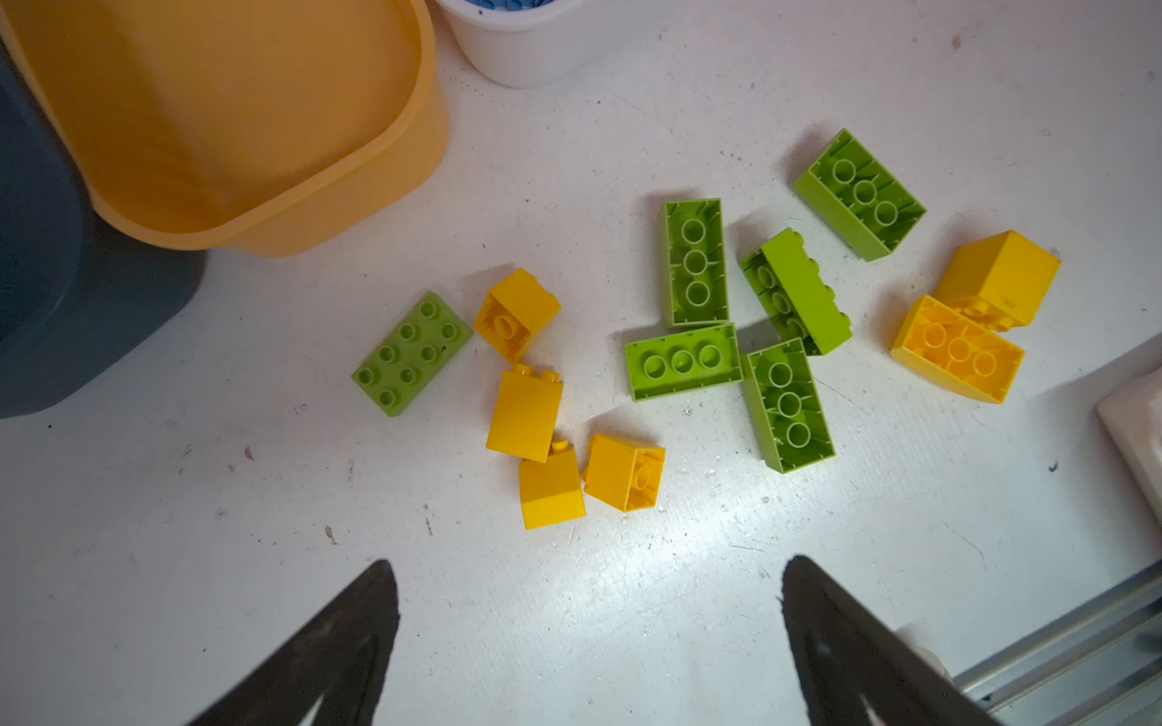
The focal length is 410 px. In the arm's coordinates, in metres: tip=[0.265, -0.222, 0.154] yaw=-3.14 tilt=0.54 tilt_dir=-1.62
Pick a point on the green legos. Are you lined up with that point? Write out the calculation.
Green legos: pixel (695, 264)
Going straight down, the gripper lands at: (573, 480)
Offset right in the picture ≈ 0.068 m
Offset up in the picture ≈ 0.109 m
Picture right, in the arm's axes = (cos(yaw), sin(yaw)) = (cos(-3.14), sin(-3.14)) = (-1.000, -0.002)
Picture up, in the arm's axes = (-sin(yaw), cos(yaw)) = (0.002, -1.000)
Move = offset right × picture right + offset up × picture up = 0.068 × (-1.000, -0.002) + 0.109 × (0.002, -1.000) = (-0.068, -0.109) m
Target = tip + move = (0.265, -0.222) + (-0.068, -0.109) = (0.197, -0.331) m
Distance to move = √((-0.068)² + (-0.109)²) = 0.128 m
Lined up (within 0.02 m)? 0.128 ≥ 0.02, so no
